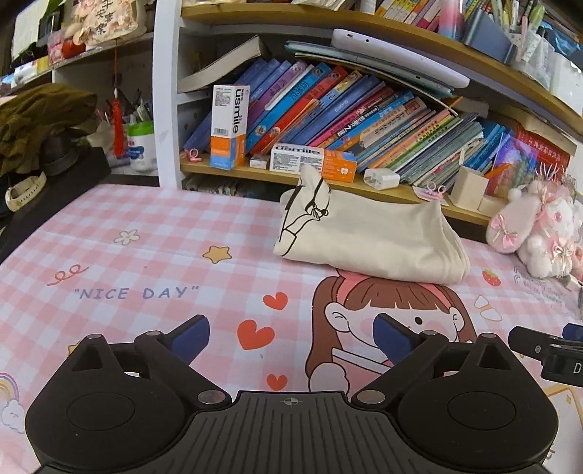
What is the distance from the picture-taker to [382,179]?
0.425m

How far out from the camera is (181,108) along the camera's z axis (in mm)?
427

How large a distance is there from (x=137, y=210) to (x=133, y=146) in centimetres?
19.3

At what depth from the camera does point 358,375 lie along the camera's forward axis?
0.210 meters

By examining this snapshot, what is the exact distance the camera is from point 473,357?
69 millimetres

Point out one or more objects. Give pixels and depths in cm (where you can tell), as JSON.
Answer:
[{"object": "toothpaste box", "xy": [229, 125], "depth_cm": 39.0}, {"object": "folded cream garment", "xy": [368, 240], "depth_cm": 30.0}, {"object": "desk", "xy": [153, 233], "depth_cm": 34.0}, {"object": "bookshelf", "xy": [254, 173], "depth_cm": 44.3}, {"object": "pink plush rabbit", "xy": [539, 229]}, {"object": "printed cartoon girl", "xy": [396, 295], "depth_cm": 29.5}]

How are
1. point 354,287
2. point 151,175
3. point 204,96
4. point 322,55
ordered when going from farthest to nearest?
point 151,175
point 204,96
point 322,55
point 354,287

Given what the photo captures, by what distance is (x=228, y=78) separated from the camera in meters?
0.404

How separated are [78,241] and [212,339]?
268 mm

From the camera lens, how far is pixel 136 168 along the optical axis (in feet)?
1.650

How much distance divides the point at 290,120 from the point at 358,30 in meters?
0.204

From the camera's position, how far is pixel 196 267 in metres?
0.296

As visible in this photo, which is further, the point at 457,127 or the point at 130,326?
the point at 457,127

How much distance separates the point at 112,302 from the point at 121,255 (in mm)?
82

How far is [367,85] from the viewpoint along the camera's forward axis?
39.2cm

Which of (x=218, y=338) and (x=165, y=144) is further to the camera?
(x=165, y=144)

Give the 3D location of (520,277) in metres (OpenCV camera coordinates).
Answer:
(0.397, 0.045, 0.350)

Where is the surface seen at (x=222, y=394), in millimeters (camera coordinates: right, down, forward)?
(-18, 36, 61)
